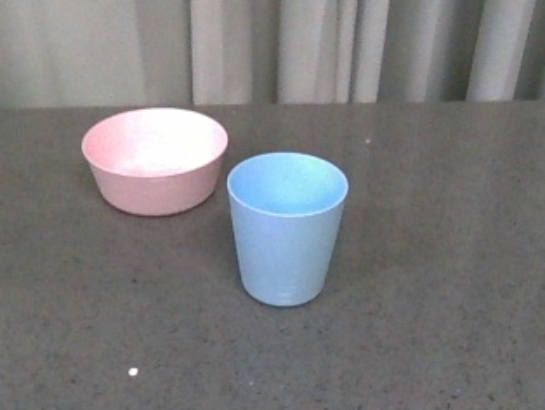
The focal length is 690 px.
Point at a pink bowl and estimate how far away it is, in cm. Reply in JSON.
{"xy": [153, 158], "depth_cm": 63.0}
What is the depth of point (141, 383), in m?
0.413
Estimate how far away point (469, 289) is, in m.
0.485
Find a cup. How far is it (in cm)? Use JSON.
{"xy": [287, 197], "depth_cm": 48.4}
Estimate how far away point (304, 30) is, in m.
0.683
